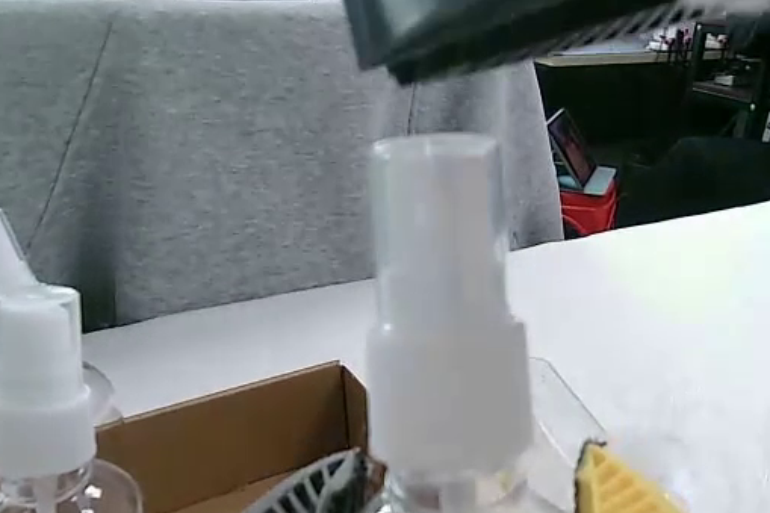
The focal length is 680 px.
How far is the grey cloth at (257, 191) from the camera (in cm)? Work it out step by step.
Actual size ≈ 18.3 cm
Edges: (257, 2), (257, 295)
Size in pixels = 295 − 2 = 293 px
Depth = focal length × actual size ÷ size in pixels = 680 × 18.3 ÷ 293 = 42.5 cm
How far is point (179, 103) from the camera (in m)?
0.399
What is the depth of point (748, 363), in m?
0.404
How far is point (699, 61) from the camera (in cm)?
176.5
